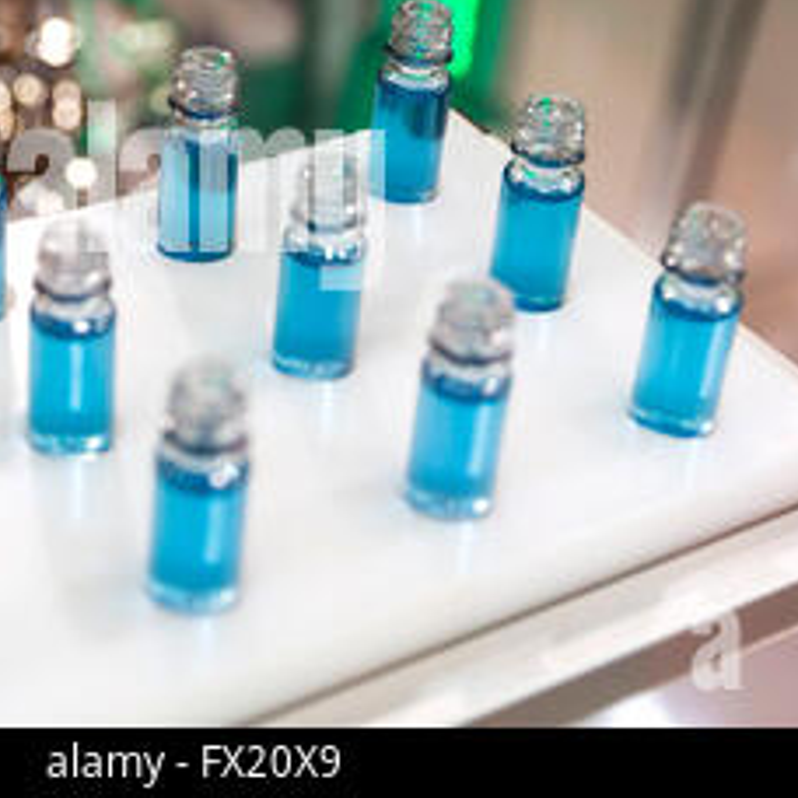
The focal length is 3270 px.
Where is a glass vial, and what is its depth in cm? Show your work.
Pixel: (201, 491)
Edge pixels: (190, 610), (211, 362)
Size in pixels = sqrt((211 - 190)^2 + (610 - 362)^2) = 249 px
Actual size: about 3.8 cm
Distance from the camera = focal length * actual size / size in pixels = 3270 * 3.8 / 249 = 49.9 cm
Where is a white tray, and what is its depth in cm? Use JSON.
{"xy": [99, 509], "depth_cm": 52.4}
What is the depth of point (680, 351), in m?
0.541
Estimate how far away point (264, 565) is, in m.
0.515
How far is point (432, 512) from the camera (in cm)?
52.8
